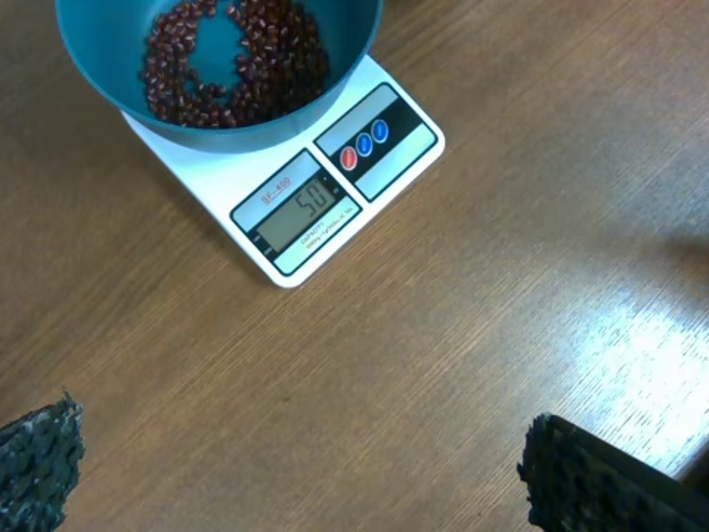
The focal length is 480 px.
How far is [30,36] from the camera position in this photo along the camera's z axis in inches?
13.18

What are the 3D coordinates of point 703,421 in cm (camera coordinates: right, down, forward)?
(22.3, 10.0, 32.7)

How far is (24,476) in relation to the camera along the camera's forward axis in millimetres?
72

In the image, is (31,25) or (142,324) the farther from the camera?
(31,25)

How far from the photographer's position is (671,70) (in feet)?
1.26

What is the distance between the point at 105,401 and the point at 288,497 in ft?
0.42

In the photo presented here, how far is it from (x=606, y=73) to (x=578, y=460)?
373 millimetres

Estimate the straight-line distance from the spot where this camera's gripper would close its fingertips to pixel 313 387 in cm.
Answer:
21.3

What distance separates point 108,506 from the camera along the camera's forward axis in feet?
0.90

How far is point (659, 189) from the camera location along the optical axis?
360 millimetres

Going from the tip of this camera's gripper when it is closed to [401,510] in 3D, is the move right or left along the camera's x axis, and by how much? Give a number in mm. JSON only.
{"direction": "right", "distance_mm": 37}

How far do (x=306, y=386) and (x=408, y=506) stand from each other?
94 millimetres

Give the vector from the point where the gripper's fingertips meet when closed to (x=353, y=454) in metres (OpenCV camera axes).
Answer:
(0.009, 0.082, 0.202)

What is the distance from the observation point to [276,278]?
0.30 meters

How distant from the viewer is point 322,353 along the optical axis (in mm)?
308

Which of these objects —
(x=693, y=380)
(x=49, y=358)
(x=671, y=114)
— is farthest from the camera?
(x=671, y=114)

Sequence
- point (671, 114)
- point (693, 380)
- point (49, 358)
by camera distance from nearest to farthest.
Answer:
1. point (49, 358)
2. point (693, 380)
3. point (671, 114)

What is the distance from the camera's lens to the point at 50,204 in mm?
309

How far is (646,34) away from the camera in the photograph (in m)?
0.39

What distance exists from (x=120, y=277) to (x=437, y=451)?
233 mm

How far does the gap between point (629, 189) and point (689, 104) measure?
88 mm

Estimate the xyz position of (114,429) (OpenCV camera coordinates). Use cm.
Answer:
(-14.9, 10.1, 28.4)

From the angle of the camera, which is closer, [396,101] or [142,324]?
[142,324]

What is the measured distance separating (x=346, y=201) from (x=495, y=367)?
0.14m

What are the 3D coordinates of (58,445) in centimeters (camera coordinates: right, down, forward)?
(-5.4, 3.3, 8.3)

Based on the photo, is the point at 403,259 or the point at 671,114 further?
the point at 671,114

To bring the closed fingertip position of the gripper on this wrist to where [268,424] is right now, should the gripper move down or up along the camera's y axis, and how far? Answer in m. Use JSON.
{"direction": "down", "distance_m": 0.065}
